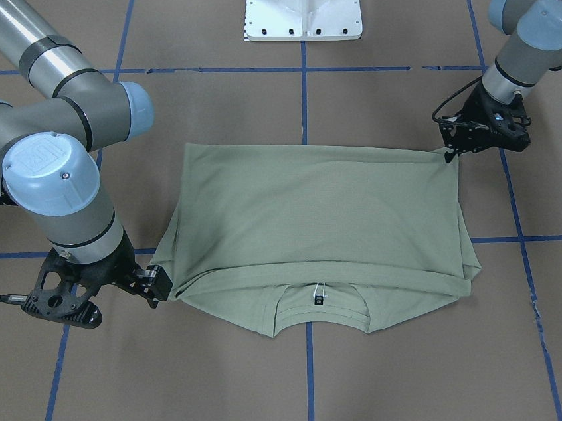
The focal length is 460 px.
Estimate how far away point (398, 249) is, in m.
0.829
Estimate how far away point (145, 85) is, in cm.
96.4
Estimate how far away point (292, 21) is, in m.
1.030
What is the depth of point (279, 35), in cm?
102.1
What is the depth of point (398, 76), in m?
1.008
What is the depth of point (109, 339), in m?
0.753
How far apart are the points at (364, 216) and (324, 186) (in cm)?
9.4
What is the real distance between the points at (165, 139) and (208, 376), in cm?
45.9
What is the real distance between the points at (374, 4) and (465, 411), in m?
0.871
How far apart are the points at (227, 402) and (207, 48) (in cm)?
71.8
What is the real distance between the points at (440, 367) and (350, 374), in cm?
14.9
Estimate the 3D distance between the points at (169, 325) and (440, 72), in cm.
74.7
